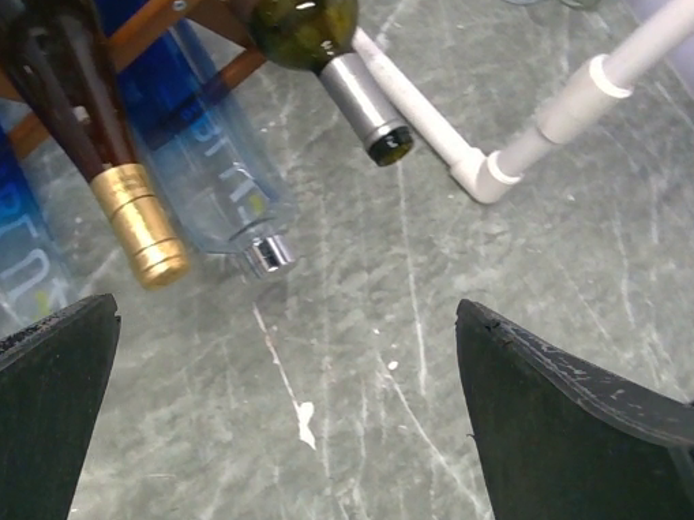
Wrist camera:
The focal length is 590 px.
Prompt: If the camera were level and pointing due north, would the dark open-mouthed bottle at (36, 21) be toward the west or east? Format: JSON
Response: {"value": "west"}

Prompt: Suppose someone nudged the dark open-mouthed bottle at (36, 21) farther from the gripper. In the camera's view, would it shift left or right? Format: JSON
Response: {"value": "left"}

Prompt: Using screen coordinates where y increases downward, is the dy needed to move a cursor from the silver cap at (269, 255) to the dark open-mouthed bottle at (36, 21) positive or negative? Format: JSON
Response: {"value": "negative"}

Prompt: If someone who confuses left with right were asked to point at the object on the left here, which would they point at, the gold cap at (156, 251) or the silver cap at (269, 255)? Format: JSON
Response: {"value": "the silver cap"}

Prompt: If I poke the gold cap at (156, 251) on its left side, will it slide toward the centre of the photo? Format: JSON
Response: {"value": "yes"}

Prompt: Scanning this photo from top to bottom, which of the dark open-mouthed bottle at (36, 21) or the gold cap at (156, 251) do you reach last? Format: JSON
Response: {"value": "the gold cap"}

